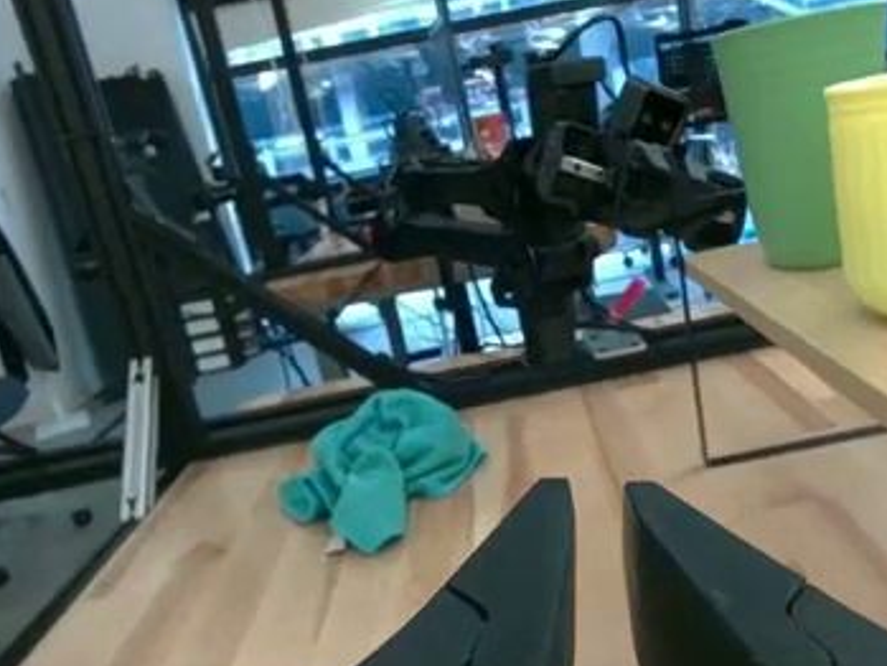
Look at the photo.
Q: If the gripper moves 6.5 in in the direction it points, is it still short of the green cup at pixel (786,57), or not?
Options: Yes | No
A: Yes
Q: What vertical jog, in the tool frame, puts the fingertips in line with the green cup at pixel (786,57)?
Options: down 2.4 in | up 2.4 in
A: up 2.4 in
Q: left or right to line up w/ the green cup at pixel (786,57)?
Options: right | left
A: right
